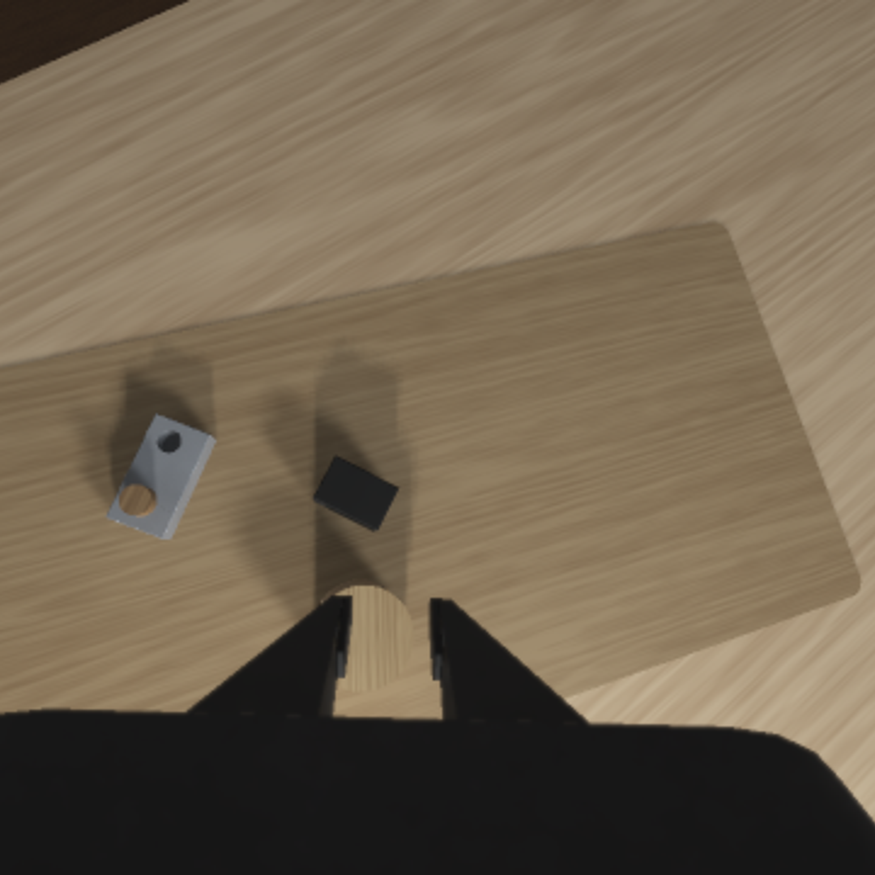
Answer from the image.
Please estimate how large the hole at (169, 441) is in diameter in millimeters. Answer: 15 mm.
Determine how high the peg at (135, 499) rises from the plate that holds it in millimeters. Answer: 13 mm.
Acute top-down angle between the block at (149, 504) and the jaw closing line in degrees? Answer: 71°.
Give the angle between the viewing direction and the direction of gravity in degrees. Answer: 15°.
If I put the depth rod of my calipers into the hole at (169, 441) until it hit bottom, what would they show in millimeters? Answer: 14 mm.
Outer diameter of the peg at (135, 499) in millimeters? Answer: 18 mm.
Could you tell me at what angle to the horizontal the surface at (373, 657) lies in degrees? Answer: 0°.
